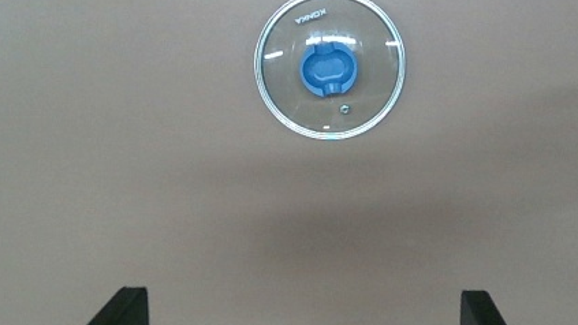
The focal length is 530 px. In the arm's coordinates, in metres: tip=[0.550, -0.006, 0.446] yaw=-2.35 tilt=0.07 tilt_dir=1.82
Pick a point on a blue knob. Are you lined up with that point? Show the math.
Blue knob: at (328, 66)
Spot straight below the gripper: (346, 95)
Offset right in the image ~ -0.017 m
Offset up in the image ~ 0.038 m
Image right, in the arm's axes = (cos(yaw), sin(yaw)) = (cos(-2.35), sin(-2.35)) = (-0.703, -0.711)
Image up, in the arm's axes = (-sin(yaw), cos(yaw)) = (0.711, -0.703)
Move = offset right * image right + offset up * image up = -0.017 * (-0.703, -0.711) + 0.038 * (0.711, -0.703) = (0.039, -0.015) m
Target = tip + move = (0.550, -0.006) + (0.039, -0.015) = (0.589, -0.021) m
Length of the move = sqrt(0.039**2 + (-0.015)**2) = 0.042 m
Lined up (within 0.02 m)? 0.042 >= 0.02, so no
